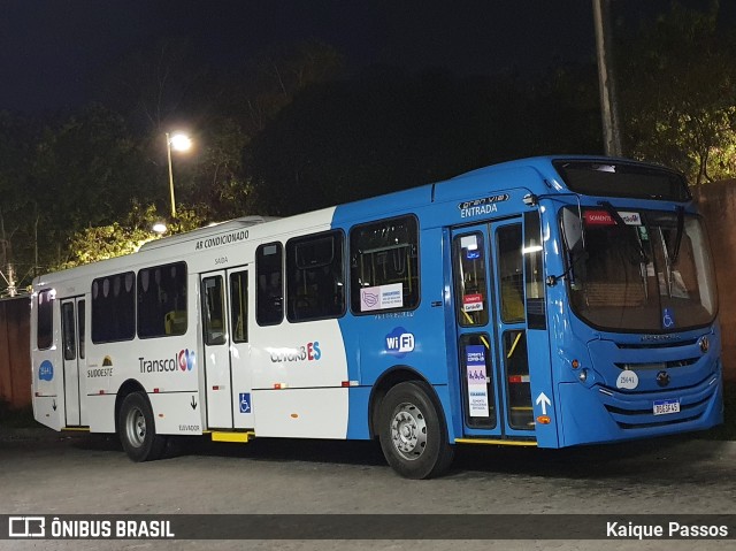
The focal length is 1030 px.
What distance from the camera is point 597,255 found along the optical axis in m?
9.97

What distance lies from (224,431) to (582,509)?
658cm

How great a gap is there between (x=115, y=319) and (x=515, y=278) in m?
8.62

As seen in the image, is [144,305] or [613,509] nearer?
[613,509]

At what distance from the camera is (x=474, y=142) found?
35.5 meters

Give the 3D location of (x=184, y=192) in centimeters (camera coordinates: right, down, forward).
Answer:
(-765, -346, 4303)

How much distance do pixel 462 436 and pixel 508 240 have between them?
2082 millimetres

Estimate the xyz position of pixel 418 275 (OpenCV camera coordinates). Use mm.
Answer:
(544, 0, 11219)

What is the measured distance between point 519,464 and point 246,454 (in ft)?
16.9

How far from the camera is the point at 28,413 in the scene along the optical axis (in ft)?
85.6

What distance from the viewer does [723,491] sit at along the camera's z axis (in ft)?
30.0

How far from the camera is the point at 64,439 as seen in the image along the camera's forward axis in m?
21.7

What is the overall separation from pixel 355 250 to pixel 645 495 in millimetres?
4497

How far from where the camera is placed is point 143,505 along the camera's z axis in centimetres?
1109

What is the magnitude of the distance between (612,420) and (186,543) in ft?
13.4

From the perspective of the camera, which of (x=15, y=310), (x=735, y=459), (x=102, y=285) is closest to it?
(x=735, y=459)

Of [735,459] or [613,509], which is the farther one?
[735,459]

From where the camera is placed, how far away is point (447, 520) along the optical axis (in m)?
8.83

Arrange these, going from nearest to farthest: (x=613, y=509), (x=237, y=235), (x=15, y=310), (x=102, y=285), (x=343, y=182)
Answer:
(x=613, y=509), (x=237, y=235), (x=102, y=285), (x=15, y=310), (x=343, y=182)

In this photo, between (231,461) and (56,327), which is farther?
(56,327)

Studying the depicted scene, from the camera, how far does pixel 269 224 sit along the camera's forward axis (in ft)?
44.5

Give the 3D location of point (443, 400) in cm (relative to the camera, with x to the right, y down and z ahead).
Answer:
(79, 131, 1079)

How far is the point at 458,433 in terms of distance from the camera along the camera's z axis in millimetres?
10672
